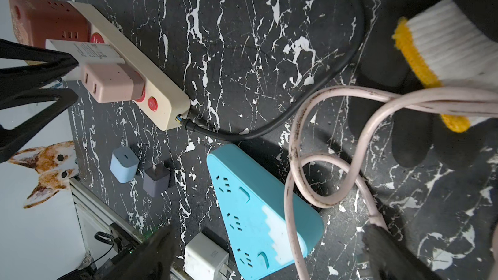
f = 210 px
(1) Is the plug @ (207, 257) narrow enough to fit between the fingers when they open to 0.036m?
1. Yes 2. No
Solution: 2
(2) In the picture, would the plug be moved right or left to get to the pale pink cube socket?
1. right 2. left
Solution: 2
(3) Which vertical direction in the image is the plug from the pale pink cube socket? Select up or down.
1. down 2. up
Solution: 1
